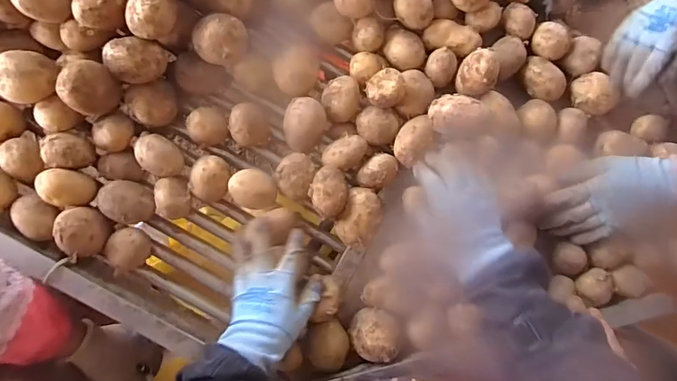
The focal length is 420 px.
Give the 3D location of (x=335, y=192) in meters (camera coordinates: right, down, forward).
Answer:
(-0.004, 0.003, 0.524)

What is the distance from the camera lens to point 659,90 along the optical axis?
2.187 ft

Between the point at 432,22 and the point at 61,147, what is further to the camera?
the point at 432,22

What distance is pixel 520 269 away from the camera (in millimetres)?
438

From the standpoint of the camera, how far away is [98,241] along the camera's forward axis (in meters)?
0.514

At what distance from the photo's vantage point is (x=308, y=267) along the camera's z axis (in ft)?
1.906

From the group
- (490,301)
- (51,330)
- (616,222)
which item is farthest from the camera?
(616,222)

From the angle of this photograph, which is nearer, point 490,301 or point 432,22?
point 490,301

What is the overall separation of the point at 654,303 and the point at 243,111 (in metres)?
0.679

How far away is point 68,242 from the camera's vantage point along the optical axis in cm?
49.1

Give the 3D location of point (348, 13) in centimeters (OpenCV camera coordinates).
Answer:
(1.3, -23.0, 54.4)

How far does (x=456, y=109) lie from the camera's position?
0.522 m

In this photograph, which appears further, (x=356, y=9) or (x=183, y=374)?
(x=356, y=9)

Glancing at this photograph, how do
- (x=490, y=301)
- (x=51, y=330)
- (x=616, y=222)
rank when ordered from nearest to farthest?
(x=490, y=301) → (x=51, y=330) → (x=616, y=222)

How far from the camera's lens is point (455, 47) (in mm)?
595

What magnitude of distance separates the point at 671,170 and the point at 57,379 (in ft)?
2.753

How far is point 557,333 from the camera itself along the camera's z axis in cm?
40.4

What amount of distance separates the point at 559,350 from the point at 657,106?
0.504 metres

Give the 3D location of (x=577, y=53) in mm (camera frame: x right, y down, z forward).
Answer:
(361, -208, 630)

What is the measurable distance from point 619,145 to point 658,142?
0.060m

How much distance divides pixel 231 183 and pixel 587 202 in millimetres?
478

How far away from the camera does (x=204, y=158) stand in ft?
1.773

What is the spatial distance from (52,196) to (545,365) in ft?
1.858
